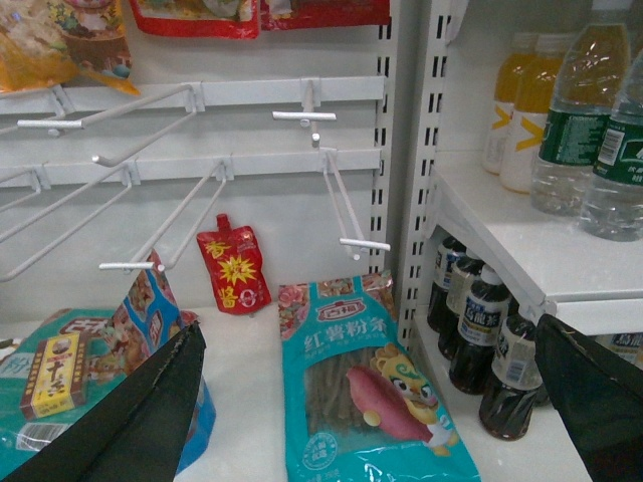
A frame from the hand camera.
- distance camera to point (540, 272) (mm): 359
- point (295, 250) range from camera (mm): 685
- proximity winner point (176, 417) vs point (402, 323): point (176, 417)
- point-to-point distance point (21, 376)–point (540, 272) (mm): 589
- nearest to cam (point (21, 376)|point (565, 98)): point (565, 98)
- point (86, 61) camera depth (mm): 460
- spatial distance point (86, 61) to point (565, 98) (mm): 526
